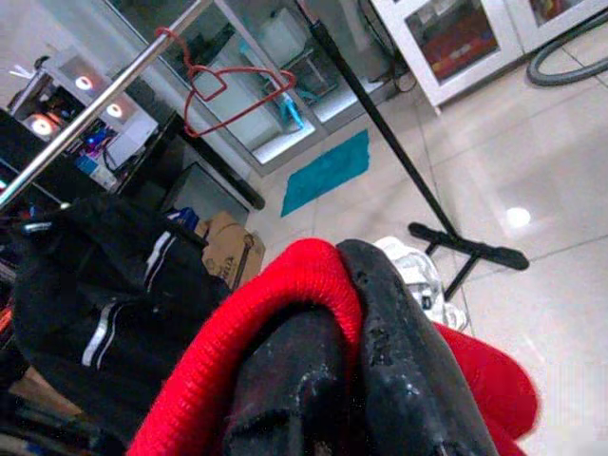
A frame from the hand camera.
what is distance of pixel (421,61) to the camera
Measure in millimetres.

1414 millimetres

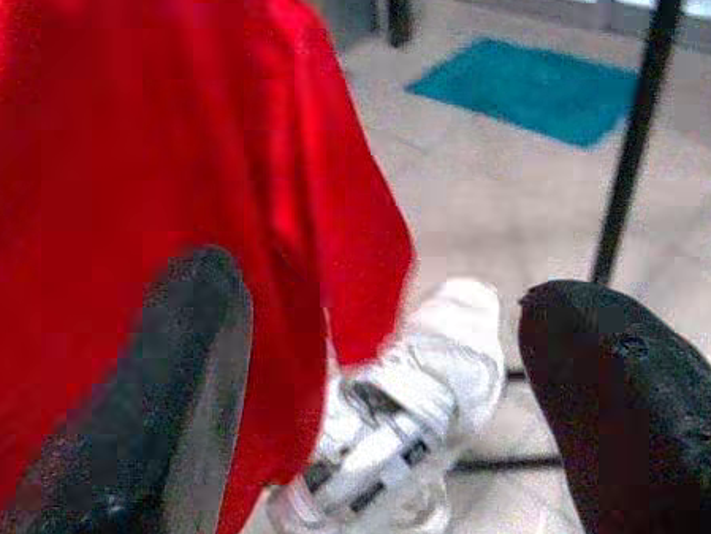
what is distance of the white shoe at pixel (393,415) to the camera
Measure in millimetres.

824 millimetres

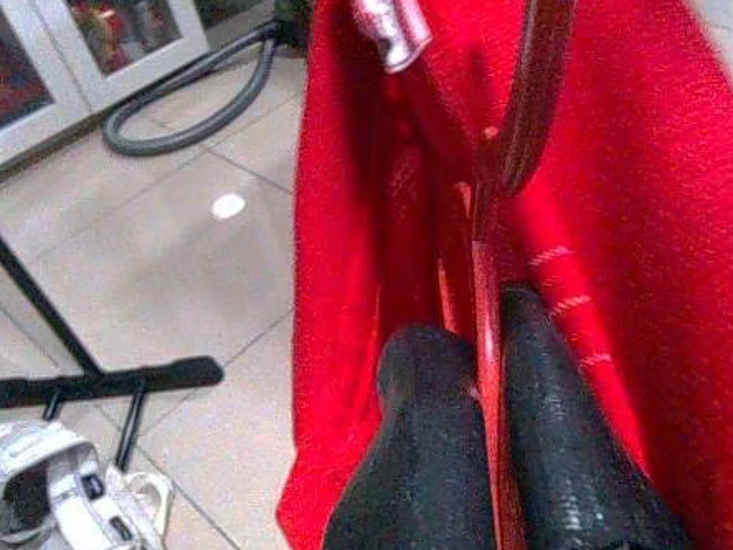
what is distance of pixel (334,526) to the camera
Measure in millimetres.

64 millimetres

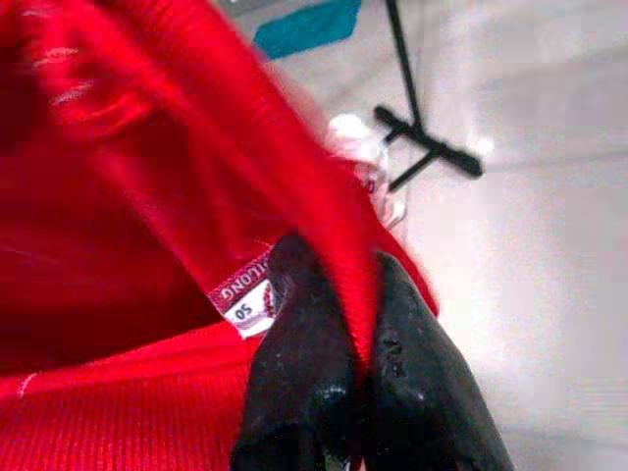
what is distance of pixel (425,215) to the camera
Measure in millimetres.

888 millimetres

